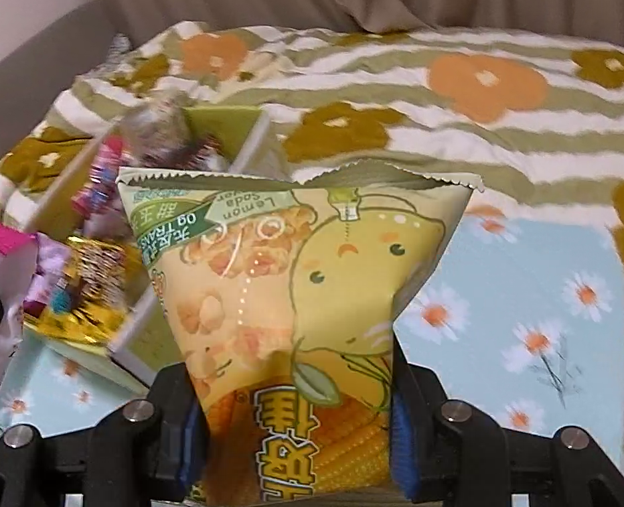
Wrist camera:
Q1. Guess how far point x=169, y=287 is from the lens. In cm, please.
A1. 9.8 centimeters

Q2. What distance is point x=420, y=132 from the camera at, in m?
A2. 0.794 meters

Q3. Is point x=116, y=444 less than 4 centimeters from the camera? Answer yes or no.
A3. no

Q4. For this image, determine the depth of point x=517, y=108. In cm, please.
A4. 77.5 centimeters

